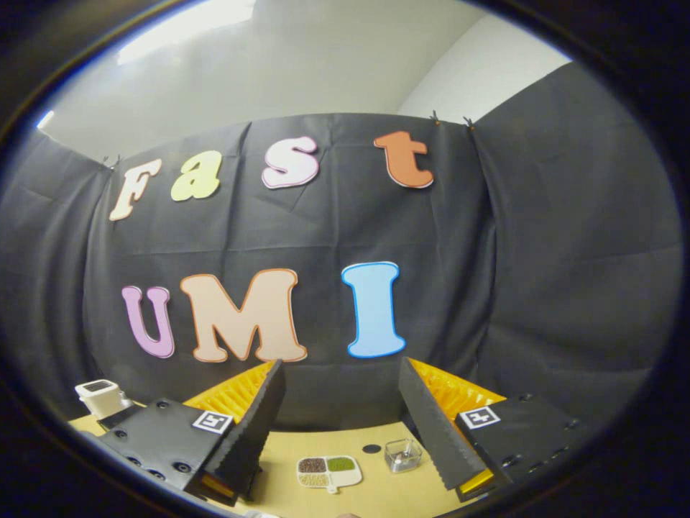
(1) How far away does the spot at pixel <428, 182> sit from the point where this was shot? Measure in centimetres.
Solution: 75.1 centimeters
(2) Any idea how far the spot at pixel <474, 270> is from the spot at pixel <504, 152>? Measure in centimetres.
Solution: 52.2 centimeters
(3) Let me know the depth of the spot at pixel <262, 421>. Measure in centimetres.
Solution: 7.8 centimeters
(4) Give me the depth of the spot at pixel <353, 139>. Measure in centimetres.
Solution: 77.6 centimeters
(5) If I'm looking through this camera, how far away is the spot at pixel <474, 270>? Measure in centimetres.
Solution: 70.7 centimeters
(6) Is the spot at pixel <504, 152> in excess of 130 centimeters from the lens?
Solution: no
